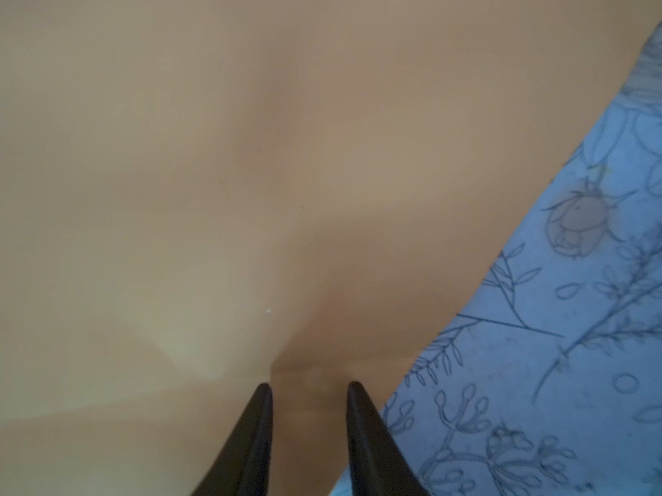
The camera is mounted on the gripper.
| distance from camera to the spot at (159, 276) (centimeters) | 9.5 |
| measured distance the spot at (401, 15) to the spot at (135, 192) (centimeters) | 10.7 |
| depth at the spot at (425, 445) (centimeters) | 9.8 |
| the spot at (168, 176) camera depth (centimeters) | 9.5 |
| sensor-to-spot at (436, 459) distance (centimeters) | 9.8 |
